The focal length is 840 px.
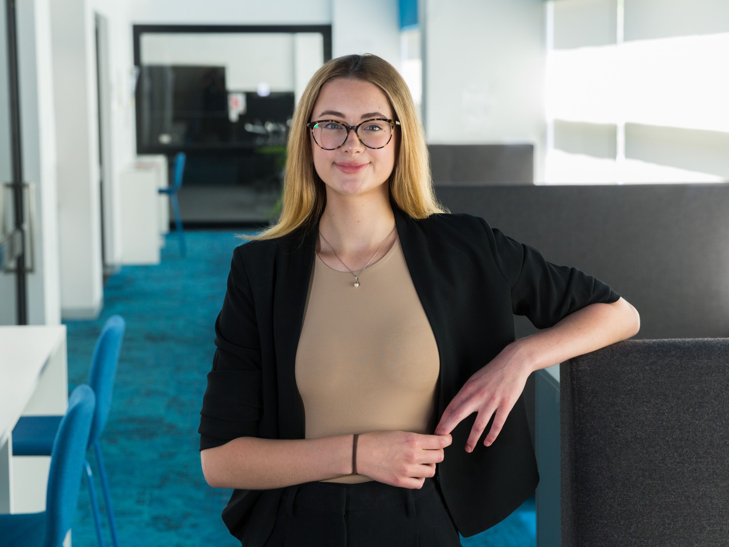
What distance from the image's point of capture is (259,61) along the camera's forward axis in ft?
34.3

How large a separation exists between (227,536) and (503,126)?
4034 millimetres

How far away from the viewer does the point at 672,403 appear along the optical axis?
1267 millimetres

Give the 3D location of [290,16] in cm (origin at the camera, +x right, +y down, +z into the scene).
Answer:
(-90, -312, 1018)

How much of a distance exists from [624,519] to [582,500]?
0.07m

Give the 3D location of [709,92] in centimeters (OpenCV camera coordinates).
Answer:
(145, -76, 355)

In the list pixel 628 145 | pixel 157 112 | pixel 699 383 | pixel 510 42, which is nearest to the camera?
pixel 699 383

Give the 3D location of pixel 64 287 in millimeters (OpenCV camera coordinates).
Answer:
(-2298, 104, 6388)

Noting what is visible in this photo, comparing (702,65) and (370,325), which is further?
(702,65)

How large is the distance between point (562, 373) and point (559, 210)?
71.5 inches

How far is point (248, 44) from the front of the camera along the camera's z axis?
1039 cm

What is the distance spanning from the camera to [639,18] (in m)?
4.41

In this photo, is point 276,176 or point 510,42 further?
point 276,176

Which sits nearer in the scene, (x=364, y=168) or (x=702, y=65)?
(x=364, y=168)

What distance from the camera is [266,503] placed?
1349 millimetres

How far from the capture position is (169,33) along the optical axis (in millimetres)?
10204

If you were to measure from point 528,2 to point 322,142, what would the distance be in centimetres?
522

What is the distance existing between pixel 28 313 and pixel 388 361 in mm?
3945

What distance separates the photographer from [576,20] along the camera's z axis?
5421 millimetres

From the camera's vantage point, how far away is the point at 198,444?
3.92m

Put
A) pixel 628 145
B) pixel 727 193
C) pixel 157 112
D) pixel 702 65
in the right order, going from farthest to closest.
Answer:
1. pixel 157 112
2. pixel 628 145
3. pixel 702 65
4. pixel 727 193

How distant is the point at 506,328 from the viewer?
4.58ft

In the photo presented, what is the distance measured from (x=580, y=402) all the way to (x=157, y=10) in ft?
32.2
